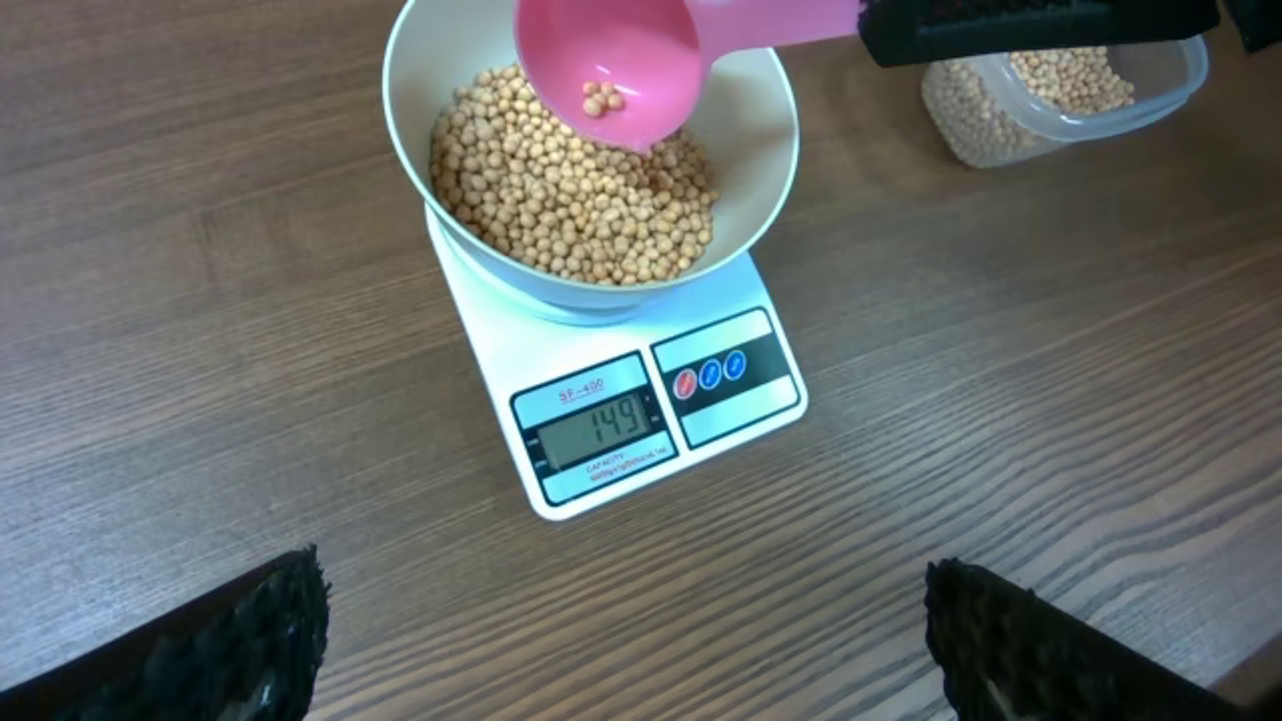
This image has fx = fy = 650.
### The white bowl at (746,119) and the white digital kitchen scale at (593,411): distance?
15.5cm

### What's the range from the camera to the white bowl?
30.5cm

